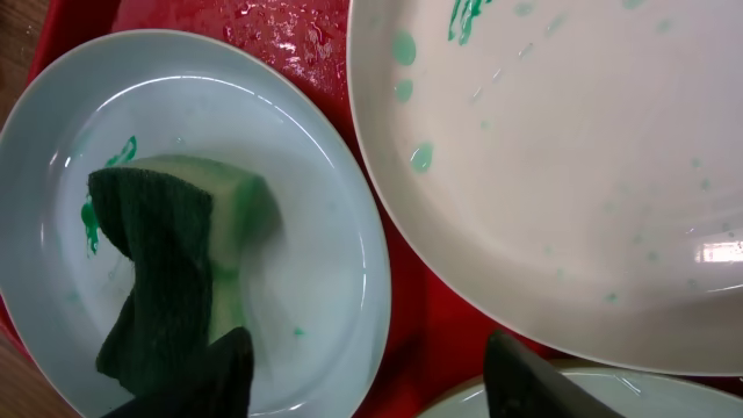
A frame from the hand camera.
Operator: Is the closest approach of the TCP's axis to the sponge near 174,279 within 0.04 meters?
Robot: No
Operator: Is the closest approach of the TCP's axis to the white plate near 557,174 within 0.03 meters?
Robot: No
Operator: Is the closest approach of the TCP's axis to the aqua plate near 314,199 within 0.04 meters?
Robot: Yes
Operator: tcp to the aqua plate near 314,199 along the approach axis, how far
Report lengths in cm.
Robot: 6.8 centimeters
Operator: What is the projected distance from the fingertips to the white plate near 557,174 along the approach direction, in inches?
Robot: 2.1 inches
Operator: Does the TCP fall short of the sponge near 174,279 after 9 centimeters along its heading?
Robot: No
